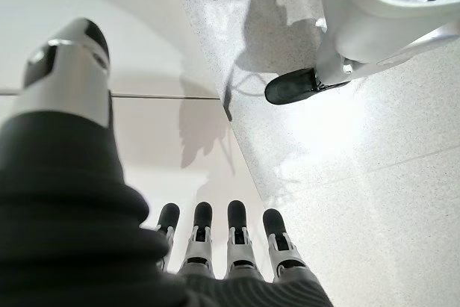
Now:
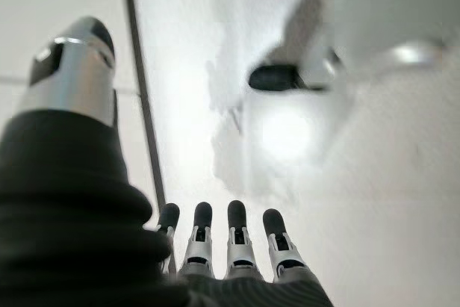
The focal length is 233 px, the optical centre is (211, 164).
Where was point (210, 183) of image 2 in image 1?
[300, 172]
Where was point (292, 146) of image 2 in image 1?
[387, 105]
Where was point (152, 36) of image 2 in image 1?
[208, 42]
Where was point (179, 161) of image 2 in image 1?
[262, 158]
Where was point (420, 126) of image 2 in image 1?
out of view
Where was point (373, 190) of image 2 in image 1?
out of view
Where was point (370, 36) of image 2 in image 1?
out of view
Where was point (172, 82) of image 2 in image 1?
[238, 81]
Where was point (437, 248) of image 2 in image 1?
out of view
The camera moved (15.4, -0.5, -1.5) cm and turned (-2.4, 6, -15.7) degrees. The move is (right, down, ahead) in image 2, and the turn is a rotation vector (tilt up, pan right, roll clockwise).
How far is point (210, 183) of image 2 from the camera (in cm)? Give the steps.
In image 1: (300, 172)
Lens distortion: small
Corrected for the turn = (300, 172) rotated by (2.4, -6, 15.7) degrees = (269, 182)
Disparity in x = 269 − 210 = 59 px
Pixels from centre = 269 − 211 = 58 px
Depth = (focal length × move right − pixels from centre × move ahead) / disparity = (233 × 15.4 − 58 × (-1.5)) / 59 = (3588.2 − (-87)) / 59 = 3675.2 / 59 = 62.3 cm
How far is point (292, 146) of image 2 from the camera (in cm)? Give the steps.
In image 1: (387, 105)
Lens distortion: too large to triangulate
Depth ≈ 58.1 cm
